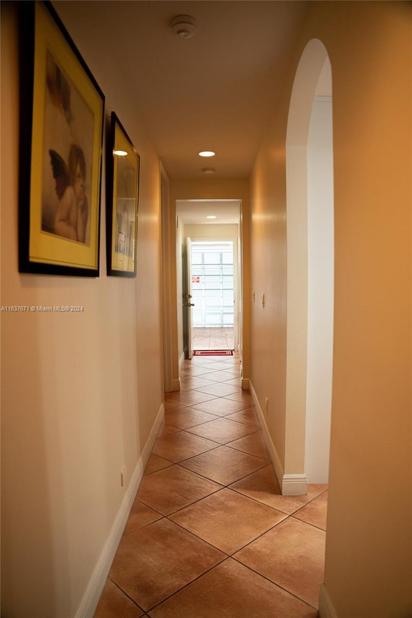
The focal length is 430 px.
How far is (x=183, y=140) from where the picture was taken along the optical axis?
11.8ft

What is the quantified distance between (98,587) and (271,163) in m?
2.77

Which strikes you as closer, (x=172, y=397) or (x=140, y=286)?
(x=140, y=286)

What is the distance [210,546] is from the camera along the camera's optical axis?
220 centimetres

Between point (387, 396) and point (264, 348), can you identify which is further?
point (264, 348)

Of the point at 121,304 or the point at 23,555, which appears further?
the point at 121,304

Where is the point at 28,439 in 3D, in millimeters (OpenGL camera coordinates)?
(-492, -361, -1181)

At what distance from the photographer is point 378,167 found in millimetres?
1128

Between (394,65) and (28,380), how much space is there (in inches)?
48.3

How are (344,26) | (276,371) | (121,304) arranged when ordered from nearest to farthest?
(344,26), (121,304), (276,371)

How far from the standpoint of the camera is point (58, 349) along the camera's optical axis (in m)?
1.41

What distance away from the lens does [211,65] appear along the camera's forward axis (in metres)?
2.30

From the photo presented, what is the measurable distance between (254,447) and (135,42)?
2.90 metres

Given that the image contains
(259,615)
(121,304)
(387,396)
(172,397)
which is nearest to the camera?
(387,396)

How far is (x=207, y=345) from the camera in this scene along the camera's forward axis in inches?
362

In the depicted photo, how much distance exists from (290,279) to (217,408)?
92.4 inches

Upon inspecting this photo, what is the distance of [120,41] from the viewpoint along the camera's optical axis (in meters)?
2.05

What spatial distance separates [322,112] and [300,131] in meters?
0.34

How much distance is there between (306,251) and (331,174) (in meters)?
0.51

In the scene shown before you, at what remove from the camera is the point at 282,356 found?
2.82 meters

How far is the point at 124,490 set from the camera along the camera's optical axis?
7.93 feet

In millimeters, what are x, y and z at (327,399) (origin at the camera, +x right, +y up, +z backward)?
(795, -593, -2797)

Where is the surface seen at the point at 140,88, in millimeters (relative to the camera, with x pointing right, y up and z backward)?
(-399, 1334, -2582)
